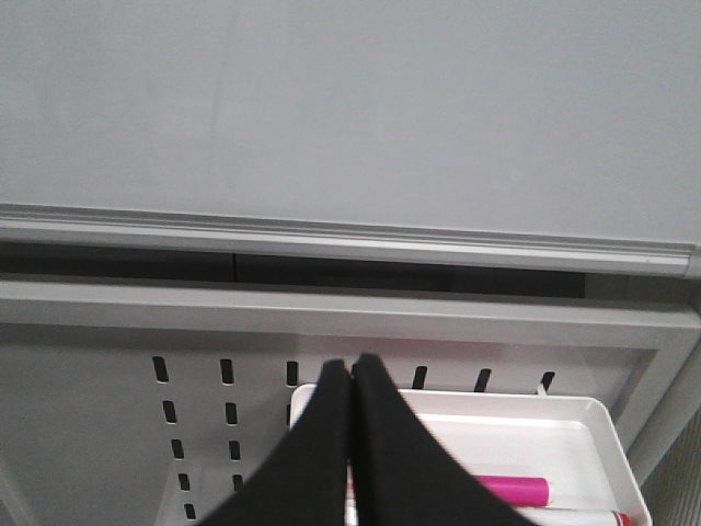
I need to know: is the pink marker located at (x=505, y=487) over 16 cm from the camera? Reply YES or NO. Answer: YES.
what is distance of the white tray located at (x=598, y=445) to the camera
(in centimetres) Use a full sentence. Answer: Measured from the camera, the white tray located at (x=598, y=445) is 34.3 cm away.
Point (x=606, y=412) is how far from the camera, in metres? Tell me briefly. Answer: Point (x=606, y=412) appears at a camera distance of 0.343 m.
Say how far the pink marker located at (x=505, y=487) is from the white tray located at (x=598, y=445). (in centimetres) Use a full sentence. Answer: Measured in 3D, the distance from the pink marker located at (x=505, y=487) to the white tray located at (x=598, y=445) is 7.8 cm.
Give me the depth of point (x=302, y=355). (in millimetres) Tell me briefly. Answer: Point (x=302, y=355) has a depth from the camera of 325 mm.
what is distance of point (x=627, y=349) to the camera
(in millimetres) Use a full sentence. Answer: Relative to the camera, point (x=627, y=349) sits at a depth of 324 mm.
